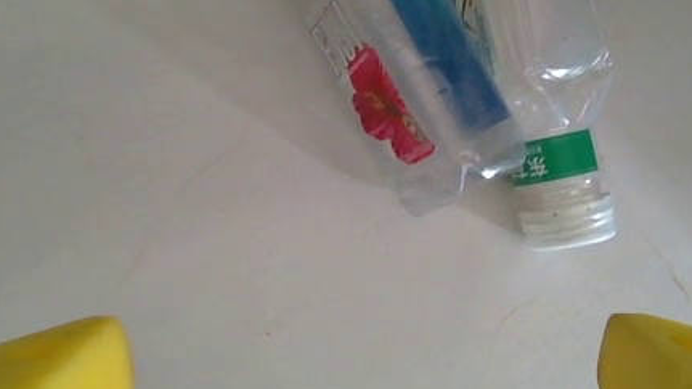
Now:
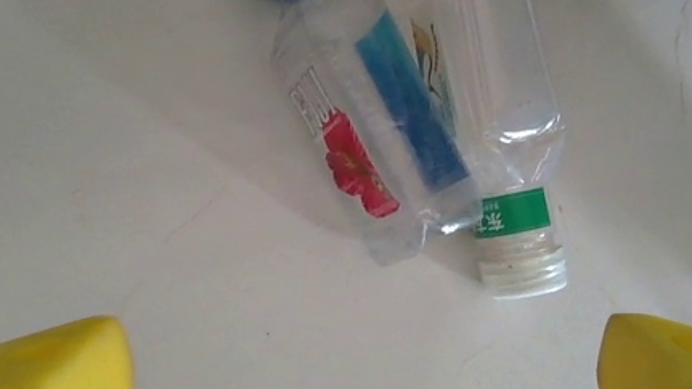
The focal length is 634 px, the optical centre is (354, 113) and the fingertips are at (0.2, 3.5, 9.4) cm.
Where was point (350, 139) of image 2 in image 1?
[379, 77]
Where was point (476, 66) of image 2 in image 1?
out of view
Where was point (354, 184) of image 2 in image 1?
[383, 127]
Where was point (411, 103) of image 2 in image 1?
[446, 38]
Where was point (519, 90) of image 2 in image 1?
[563, 23]
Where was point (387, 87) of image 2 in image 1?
[419, 21]
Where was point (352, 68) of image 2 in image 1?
[379, 0]
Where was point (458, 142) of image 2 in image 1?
[497, 80]
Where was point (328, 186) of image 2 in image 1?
[355, 130]
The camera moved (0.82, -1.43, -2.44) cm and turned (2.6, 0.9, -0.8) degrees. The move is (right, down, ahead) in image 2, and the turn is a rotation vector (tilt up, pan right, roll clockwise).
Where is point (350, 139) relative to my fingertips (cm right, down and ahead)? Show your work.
Match in image 1: (379, 77)
Lens distortion: small
Corrected for the turn = (379, 77) rotated by (-2.6, -0.9, 0.8) degrees = (369, 106)
Parallax in y = 106 − 139 = -33 px
Pixels from centre = 106 − 113 = -7 px
Depth = (focal length × move down − pixels from centre × move ahead) / parallax = (634 × (-1.43) − (-7) × (-2.44)) / (-33) = (-906.62 − 17.08) / (-33) = -923.7 / (-33) = 28.0 cm
Right of the camera = (x − centre x) × depth / focal length = (350 − 354) × 28.0 / 634 = -0.2 cm
Down from the camera = (y − centre y) × depth / focal length = (139 − 113) × 28.0 / 634 = 1.1 cm
Offset = (right, down, depth) − fingertips = (-0.2, 1.1, 28.0) − (0.2, 3.5, 9.4) = (-0.4, -2.4, 18.6) cm
Would the fingertips close on that exact spot? no
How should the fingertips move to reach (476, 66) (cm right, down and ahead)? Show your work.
Match in image 1: out of view, so can't triangulate
Depth ≈ 29.9 cm
Right of the camera = (x − centre x) × depth / focal length = (476 − 354) × 29.9 / 634 = 5.8 cm
Down from the camera = (y − centre y) × depth / focal length = (66 − 113) × 29.9 / 634 = -2.2 cm
Offset = (right, down, depth) − fingertips = (5.8, -2.2, 29.9) − (0.2, 3.5, 9.4) = (5.6, -5.7, 20.5) cm
Would the fingertips close on that exact spot? no
